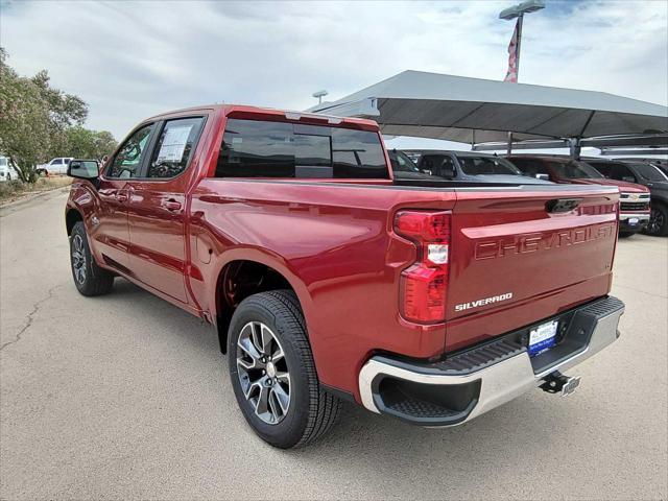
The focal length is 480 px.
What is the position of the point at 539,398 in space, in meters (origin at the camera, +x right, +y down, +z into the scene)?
(1.42, 1.03, 3.35)

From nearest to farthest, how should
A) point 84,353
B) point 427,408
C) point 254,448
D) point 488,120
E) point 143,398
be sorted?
point 427,408
point 254,448
point 143,398
point 84,353
point 488,120

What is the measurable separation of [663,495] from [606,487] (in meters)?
0.27

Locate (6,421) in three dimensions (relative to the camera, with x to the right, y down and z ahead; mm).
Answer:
(-1984, 1035, 2920)

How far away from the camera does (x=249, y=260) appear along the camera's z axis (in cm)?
270

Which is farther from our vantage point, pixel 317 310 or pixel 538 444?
pixel 538 444

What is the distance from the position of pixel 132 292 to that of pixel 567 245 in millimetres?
4790

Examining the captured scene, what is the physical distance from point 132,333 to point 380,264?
320cm

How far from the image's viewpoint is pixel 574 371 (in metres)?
3.76

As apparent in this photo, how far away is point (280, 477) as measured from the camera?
2475mm

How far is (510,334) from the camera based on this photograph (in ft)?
7.56

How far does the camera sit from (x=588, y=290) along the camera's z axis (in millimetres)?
2750

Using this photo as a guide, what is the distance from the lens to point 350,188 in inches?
85.4

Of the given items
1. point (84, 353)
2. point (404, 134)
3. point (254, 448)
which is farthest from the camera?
point (404, 134)

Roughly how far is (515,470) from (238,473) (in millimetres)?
1458

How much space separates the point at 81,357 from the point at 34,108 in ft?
65.6

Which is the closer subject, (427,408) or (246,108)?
(427,408)

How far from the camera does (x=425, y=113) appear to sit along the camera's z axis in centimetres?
1465

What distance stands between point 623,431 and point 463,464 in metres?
1.13

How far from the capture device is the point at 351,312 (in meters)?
2.13

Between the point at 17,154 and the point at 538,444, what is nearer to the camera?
the point at 538,444

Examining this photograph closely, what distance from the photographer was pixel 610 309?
2746 millimetres

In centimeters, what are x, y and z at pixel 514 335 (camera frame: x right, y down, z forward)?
(87, 41, 232)
